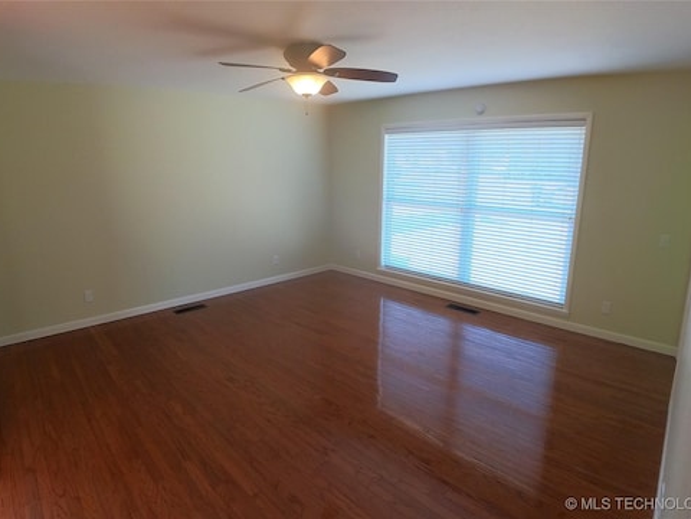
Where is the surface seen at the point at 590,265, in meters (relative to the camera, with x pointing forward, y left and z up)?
(4.39, -2.45, -0.07)

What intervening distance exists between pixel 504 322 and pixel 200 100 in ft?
14.1

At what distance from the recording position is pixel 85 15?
7.26ft

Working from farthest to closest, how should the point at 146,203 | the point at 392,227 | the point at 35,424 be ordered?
the point at 392,227 → the point at 146,203 → the point at 35,424

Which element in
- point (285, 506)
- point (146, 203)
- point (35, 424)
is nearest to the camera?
point (285, 506)

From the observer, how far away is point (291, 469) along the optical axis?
2.46 metres

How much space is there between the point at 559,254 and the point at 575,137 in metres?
1.17

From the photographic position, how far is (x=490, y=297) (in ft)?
16.9

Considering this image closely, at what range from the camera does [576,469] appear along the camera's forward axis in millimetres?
2516

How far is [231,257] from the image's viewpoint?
18.4 ft

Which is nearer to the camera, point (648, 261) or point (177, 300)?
point (648, 261)

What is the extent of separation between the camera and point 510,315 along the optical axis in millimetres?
4936

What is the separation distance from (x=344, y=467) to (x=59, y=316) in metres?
3.53

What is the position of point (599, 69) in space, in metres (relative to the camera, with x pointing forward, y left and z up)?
(3.74, -2.16, 1.61)

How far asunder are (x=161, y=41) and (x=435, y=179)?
3.63 m

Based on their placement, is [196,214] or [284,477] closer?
[284,477]

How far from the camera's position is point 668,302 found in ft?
13.1

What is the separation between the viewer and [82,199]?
428cm

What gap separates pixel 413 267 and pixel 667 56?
3445 millimetres

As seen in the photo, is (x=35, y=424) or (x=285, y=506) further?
(x=35, y=424)

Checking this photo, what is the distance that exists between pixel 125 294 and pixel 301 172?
114 inches

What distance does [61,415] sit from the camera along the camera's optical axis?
289 centimetres

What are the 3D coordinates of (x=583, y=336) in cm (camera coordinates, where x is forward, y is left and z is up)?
(443, -240, -78)
